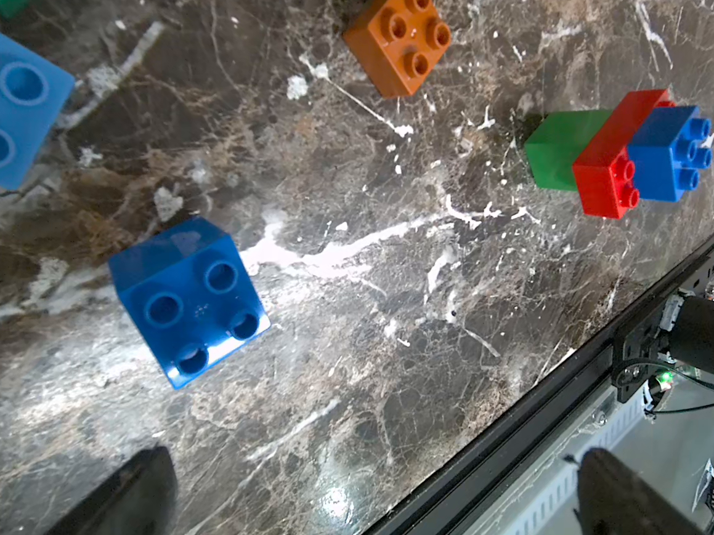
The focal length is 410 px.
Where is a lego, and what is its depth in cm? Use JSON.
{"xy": [398, 38], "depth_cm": 15.8}
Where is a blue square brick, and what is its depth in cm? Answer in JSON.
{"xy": [666, 151], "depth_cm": 19.1}
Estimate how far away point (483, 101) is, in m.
0.22
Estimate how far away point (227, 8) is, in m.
0.14
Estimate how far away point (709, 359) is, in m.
0.38
